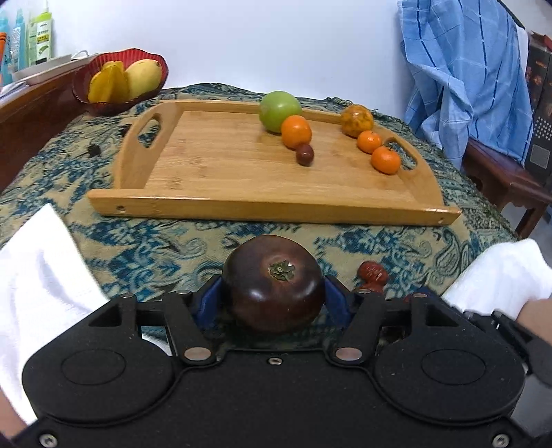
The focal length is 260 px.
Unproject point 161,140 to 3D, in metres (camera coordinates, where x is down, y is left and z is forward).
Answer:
(-0.094, 0.137, 0.282)

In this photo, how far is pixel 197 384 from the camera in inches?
1.92

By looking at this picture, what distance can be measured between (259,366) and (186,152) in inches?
10.47

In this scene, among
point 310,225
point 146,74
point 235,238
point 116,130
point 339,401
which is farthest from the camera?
point 146,74

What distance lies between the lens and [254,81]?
26.53 inches

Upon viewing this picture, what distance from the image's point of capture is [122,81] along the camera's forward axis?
367 mm

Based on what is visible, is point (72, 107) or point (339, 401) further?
point (72, 107)

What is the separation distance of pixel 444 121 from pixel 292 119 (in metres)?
0.562

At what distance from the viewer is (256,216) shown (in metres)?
0.216

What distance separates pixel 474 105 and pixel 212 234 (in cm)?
93.6

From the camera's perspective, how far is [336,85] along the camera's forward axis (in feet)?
2.334

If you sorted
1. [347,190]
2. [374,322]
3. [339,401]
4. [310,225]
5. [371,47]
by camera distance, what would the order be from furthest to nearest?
[371,47]
[347,190]
[310,225]
[374,322]
[339,401]

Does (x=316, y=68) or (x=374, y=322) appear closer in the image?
(x=374, y=322)

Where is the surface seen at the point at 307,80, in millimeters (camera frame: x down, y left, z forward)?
(-410, -98, 693)

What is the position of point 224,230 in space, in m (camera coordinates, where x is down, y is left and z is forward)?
(0.011, 0.042, 0.213)

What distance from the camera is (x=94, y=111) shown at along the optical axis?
15.31 inches

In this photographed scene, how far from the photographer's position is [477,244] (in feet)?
0.843

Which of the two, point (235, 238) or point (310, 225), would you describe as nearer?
point (235, 238)

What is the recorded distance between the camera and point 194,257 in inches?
7.31

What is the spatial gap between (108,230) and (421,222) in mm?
311

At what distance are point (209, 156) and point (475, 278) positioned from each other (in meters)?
0.312

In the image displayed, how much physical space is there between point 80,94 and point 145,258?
44.5 centimetres

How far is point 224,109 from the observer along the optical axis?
1.266 feet
